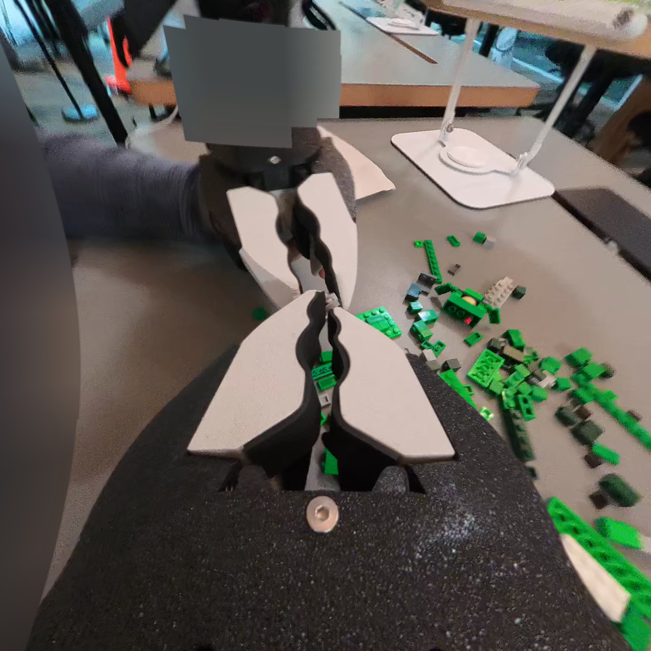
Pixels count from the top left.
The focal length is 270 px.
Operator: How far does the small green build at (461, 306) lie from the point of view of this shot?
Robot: around 23.8 centimetres
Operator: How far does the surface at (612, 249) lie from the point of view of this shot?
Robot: around 32.6 centimetres
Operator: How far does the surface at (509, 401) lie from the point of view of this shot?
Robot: around 19.9 centimetres
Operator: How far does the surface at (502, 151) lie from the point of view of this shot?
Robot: around 45.2 centimetres
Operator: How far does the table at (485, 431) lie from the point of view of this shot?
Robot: around 6.9 centimetres
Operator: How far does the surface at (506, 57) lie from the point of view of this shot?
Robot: around 250.9 centimetres
